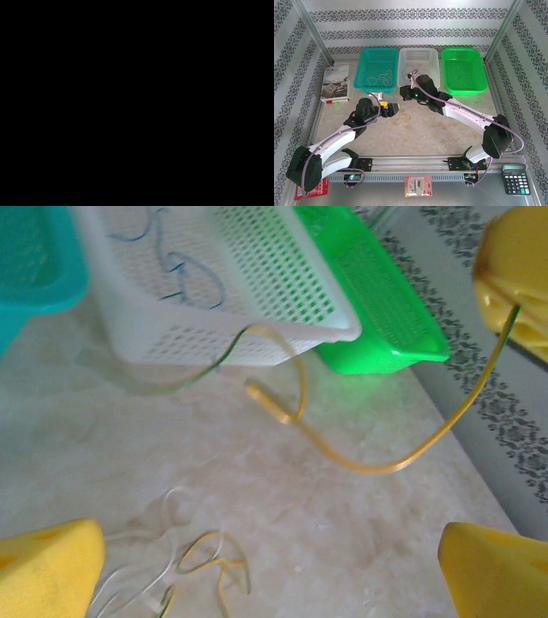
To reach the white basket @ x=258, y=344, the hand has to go left.
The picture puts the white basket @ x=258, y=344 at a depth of 31 cm.
